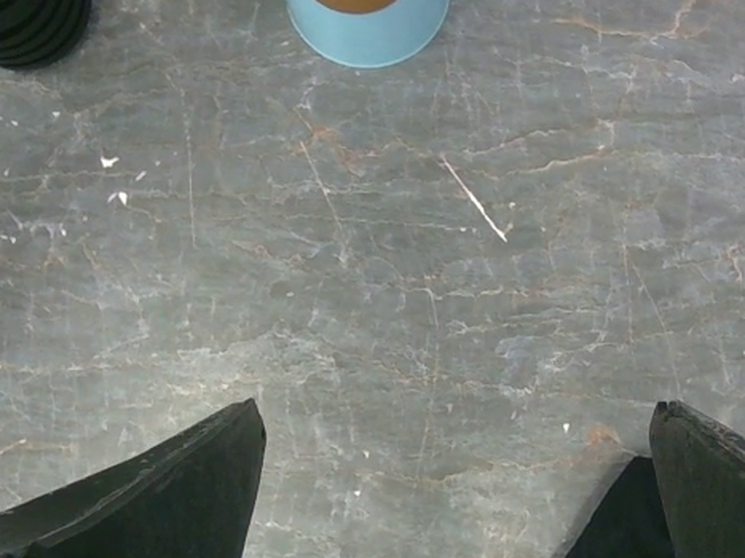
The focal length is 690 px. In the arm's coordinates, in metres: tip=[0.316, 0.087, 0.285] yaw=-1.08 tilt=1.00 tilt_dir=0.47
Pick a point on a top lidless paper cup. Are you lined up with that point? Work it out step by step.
Top lidless paper cup: at (369, 0)
Spot straight below the gripper: (446, 416)
Error right in the picture ≈ -0.043 m
Error up in the picture ≈ 0.220 m
Picture right, in the arm's axes = (cos(yaw), sin(yaw)) = (cos(-1.08), sin(-1.08)) = (0.471, -0.882)
Picture up, in the arm's axes = (-sin(yaw), cos(yaw)) = (0.882, 0.471)
Move = error right × picture right + error up × picture up = -0.043 × (0.471, -0.882) + 0.220 × (0.882, 0.471) = (0.174, 0.142) m
New position = tip + move = (0.316, 0.087) + (0.174, 0.142) = (0.490, 0.229) m
Distance to move = √(0.174² + 0.142²) = 0.225 m
Lined up (within 0.02 m)? 0.225 ≥ 0.02, so no
